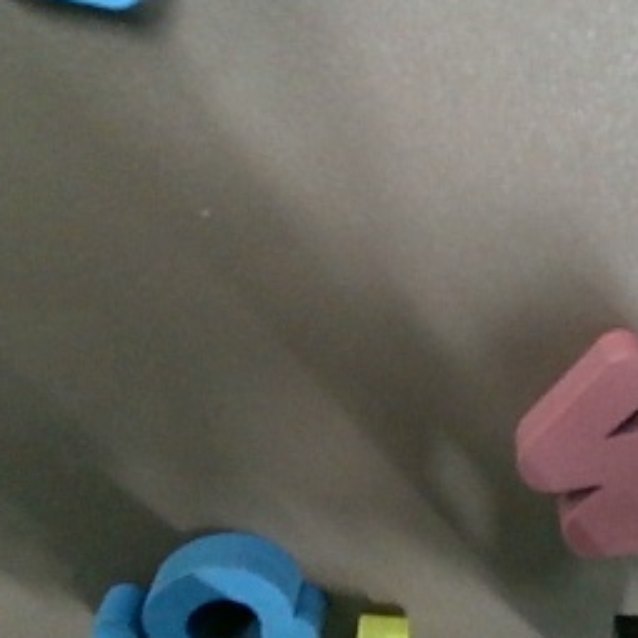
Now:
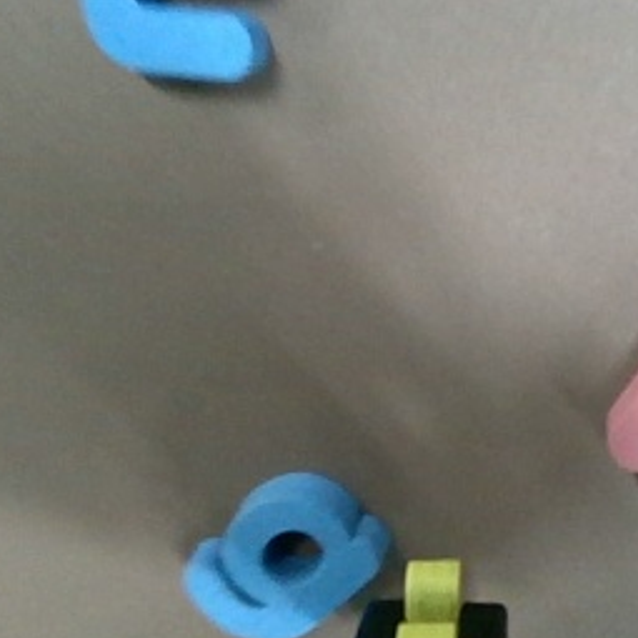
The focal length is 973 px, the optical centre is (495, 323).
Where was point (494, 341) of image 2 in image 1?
[400, 337]
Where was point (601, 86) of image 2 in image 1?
[554, 68]
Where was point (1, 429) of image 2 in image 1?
out of view
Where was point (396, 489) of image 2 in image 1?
[274, 486]
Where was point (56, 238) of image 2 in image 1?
out of view
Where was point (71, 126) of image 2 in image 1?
out of view
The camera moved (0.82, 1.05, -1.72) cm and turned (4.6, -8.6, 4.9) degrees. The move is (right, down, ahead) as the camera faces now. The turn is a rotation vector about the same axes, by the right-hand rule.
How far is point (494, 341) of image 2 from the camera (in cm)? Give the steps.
Match in image 1: (400, 337)
Lens distortion: small
Corrected for the turn = (400, 337) rotated by (-4.6, 8.6, -4.9) degrees = (551, 417)
Parallax in y = 417 - 341 = 76 px
Pixels from centre = 417 - 323 = 94 px
Depth = (focal length × move down - pixels from centre × move ahead) / parallax = (973 × 1.05 - 94 × (-1.72)) / 76 = (1021.65 - (-161.68)) / 76 = 1183.33 / 76 = 15.6 cm
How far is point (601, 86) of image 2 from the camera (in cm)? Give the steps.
Match in image 1: (554, 68)
Lens distortion: small
Corrected for the turn = (554, 68) rotated by (-4.6, 8.6, -4.9) degrees = (682, 136)
Parallax in x = 682 - 601 = 81 px
Pixels from centre = 682 - 495 = 187 px
Depth = (focal length × move right - pixels from centre × move ahead) / parallax = (973 × 0.82 - 187 × (-1.72)) / 81 = (797.86 - (-321.64)) / 81 = 1119.5 / 81 = 13.8 cm
